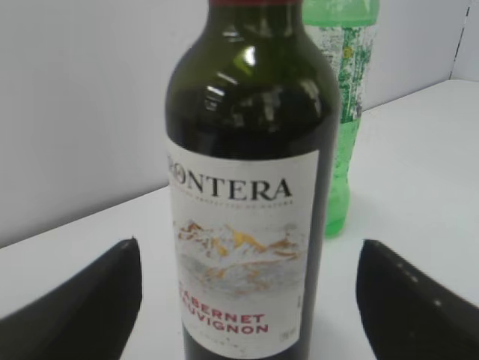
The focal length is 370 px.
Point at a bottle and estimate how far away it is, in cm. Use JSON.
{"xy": [253, 95], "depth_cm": 10.0}
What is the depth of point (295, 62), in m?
0.105
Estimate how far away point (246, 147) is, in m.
0.102
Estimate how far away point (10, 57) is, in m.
0.245
